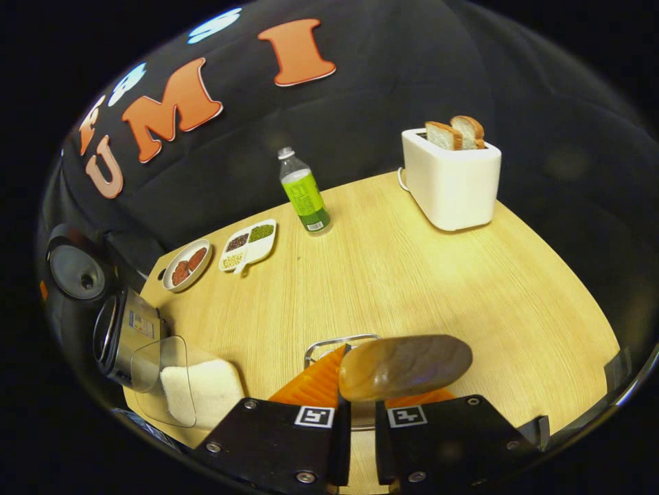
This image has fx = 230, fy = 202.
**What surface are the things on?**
They are on a light wood-grain table.

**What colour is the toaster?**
The toaster is white.

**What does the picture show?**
A gripper holds a brownish, rounded object over a table with a toaster, a bottle and dishes of food, in front of a dark backdrop with letters on it.

**How far from the white toaster at pixel column 453, row 179 is the small plate at pixel column 187, row 265? Use centimeters. Answer in JSON.**
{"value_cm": 67.4}

**What's the range from the camera to the white toaster at pixel column 453, row 179? Use centimeters. Answer in JSON.**
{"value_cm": 26.2}

